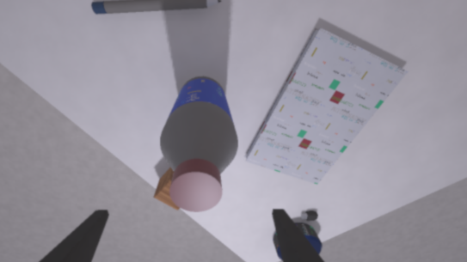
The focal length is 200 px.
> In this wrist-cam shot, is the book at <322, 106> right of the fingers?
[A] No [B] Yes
B
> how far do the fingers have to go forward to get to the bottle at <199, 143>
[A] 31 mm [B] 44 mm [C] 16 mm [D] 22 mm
B
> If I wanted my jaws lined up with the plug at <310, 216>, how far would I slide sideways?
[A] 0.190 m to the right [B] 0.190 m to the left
A
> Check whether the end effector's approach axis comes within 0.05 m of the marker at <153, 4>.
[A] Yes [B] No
B
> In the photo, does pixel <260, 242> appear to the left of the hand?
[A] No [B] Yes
A
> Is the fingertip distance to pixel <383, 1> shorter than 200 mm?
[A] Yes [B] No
B
